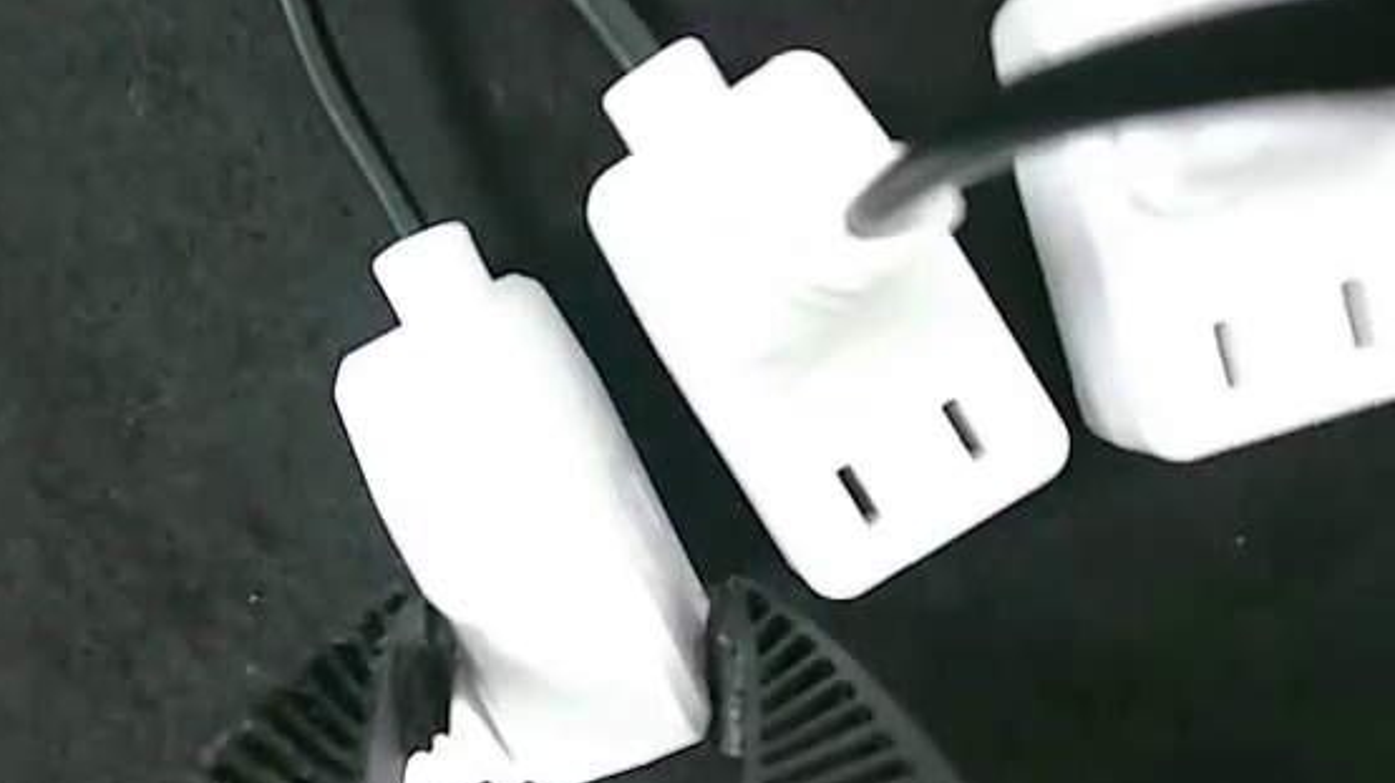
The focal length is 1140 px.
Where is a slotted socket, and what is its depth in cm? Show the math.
Position in the image: (819, 353)
Edge pixels: (670, 47), (965, 533)
Span in pixels = √((965 - 670)² + (533 - 47)²) = 569 px
Actual span ≈ 5.5 cm
Depth = focal length × actual span / span in pixels = 1140 × 5.5 / 569 = 11.0 cm
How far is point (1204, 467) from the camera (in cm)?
12.8
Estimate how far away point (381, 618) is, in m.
0.120
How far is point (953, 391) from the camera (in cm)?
10.8
